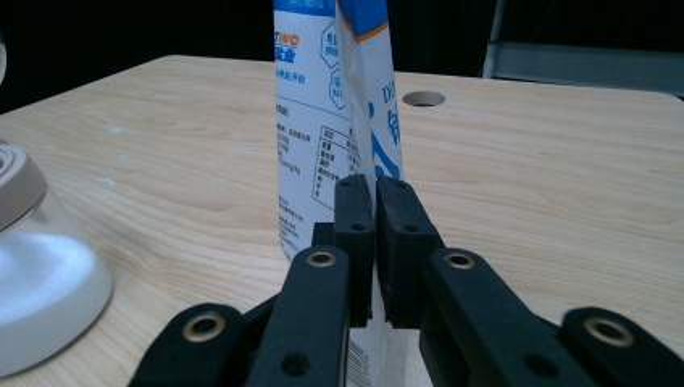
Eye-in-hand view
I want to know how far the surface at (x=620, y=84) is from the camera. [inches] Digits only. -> 50
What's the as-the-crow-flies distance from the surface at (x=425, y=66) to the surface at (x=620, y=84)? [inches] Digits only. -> 28
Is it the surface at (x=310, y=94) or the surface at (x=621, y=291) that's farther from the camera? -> surface at (x=621, y=291)
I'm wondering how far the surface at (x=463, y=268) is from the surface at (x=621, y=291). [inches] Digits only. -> 7
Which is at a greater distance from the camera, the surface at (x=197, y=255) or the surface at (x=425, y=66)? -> surface at (x=425, y=66)
